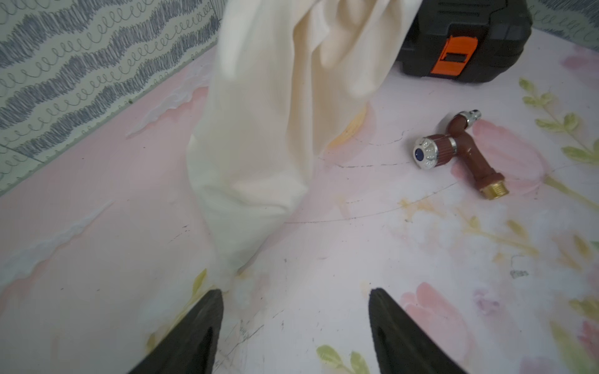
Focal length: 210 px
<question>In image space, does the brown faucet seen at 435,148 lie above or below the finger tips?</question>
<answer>above</answer>
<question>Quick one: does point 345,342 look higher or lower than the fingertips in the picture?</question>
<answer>lower</answer>
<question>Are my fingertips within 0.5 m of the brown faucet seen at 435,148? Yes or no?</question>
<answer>yes</answer>
